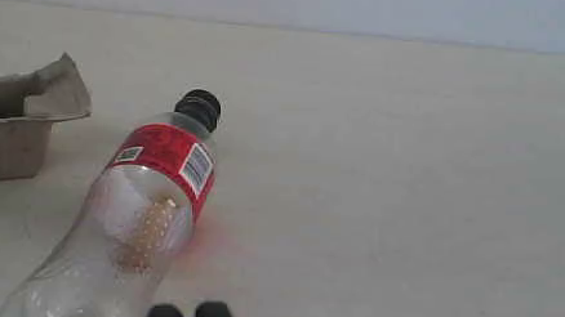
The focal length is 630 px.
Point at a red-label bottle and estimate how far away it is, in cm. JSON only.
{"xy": [121, 236], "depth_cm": 32.8}
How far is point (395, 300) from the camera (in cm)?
36.5
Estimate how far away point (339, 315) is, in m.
0.353
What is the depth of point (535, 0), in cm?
62.7
